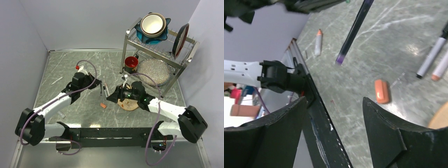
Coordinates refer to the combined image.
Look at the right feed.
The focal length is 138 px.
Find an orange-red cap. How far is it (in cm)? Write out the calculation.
Location: (381, 91)
Opposite edges: (380, 79), (383, 103)
Size in pixels = √((383 - 380)² + (103 - 79)²) = 24 px
Physical size ≈ 4.6 cm
Depth = focal length × physical size / size in pixels = 138 × 4.6 / 24 = 26.4 cm
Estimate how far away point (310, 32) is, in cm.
56.5
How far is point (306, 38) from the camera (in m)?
0.583
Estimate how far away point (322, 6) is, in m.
0.161
